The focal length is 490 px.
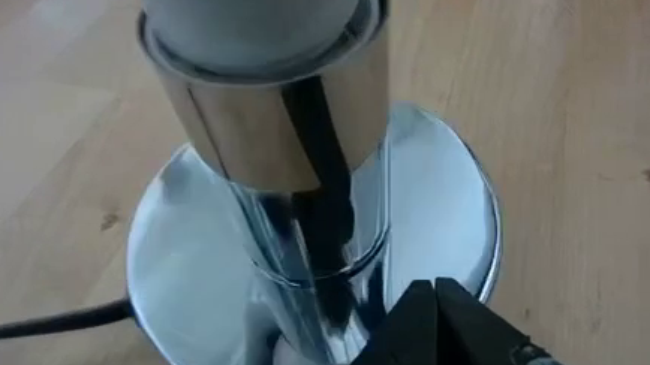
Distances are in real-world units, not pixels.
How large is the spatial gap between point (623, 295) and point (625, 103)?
8.8 cm

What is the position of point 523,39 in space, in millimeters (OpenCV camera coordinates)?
(92, -66, 218)

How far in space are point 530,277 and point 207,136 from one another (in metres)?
0.113

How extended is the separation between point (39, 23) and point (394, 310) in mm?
275

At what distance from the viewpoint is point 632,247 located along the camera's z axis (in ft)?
0.480

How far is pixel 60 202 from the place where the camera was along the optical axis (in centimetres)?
20.1

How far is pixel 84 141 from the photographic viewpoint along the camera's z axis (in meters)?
0.222

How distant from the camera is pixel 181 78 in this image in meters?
0.071

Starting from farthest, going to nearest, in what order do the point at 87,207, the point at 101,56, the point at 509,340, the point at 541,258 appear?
1. the point at 101,56
2. the point at 87,207
3. the point at 541,258
4. the point at 509,340

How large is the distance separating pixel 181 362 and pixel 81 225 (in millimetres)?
82

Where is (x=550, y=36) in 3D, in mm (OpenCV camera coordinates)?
(105, -68, 217)

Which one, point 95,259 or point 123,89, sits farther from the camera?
point 123,89

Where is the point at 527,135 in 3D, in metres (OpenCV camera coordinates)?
(0.079, -0.019, 0.182)

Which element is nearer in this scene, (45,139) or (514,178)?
(514,178)

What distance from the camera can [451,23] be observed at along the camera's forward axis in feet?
0.759

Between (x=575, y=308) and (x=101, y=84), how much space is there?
0.226m

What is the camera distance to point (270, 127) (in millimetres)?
75

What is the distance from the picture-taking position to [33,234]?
0.192 metres

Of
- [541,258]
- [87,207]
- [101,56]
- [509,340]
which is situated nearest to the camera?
[509,340]

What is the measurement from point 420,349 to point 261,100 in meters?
0.043

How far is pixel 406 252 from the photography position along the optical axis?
0.459ft

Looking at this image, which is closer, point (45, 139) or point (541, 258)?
point (541, 258)

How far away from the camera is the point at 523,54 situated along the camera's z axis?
0.212 metres
